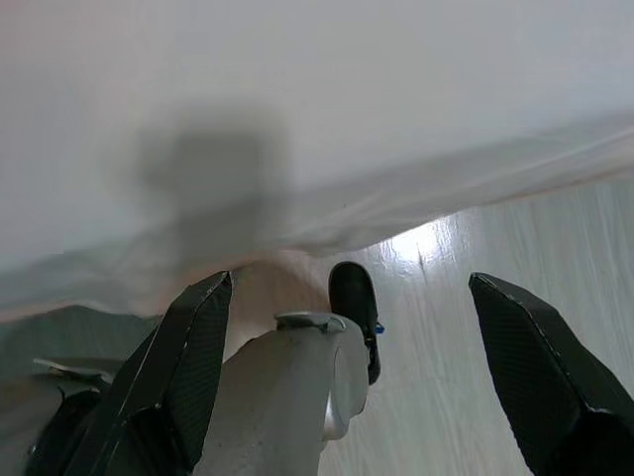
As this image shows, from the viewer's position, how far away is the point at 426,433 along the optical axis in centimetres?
66.0

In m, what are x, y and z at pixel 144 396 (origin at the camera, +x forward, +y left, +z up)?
(0.067, 0.029, -0.027)

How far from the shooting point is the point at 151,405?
0.215ft

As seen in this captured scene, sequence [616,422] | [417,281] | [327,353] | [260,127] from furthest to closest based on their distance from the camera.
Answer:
[417,281] > [327,353] > [260,127] > [616,422]

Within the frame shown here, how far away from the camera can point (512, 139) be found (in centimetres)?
17.1

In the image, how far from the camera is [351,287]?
2.052ft

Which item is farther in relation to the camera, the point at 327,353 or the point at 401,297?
the point at 401,297

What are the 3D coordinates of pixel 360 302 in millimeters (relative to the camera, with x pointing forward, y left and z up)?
(618, -67, -107)

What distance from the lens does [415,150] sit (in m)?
0.175

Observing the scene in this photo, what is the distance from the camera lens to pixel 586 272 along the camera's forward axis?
63.9cm

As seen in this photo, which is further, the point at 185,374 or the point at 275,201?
the point at 275,201

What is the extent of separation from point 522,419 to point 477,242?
600 millimetres

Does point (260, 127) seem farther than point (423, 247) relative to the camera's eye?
No

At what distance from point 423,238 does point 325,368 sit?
1.407 ft

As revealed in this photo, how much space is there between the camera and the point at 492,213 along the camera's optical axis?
0.638 m

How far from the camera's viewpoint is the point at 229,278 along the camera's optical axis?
0.117 meters

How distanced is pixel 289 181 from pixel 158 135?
0.060m

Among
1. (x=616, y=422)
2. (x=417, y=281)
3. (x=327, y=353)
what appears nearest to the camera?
(x=616, y=422)

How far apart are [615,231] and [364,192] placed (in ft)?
2.075

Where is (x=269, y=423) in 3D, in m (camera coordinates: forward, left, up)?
(0.178, 0.021, -0.085)

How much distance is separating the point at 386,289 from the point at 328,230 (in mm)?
461

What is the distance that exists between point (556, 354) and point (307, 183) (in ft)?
0.425

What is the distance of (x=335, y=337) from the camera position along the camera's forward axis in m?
0.335
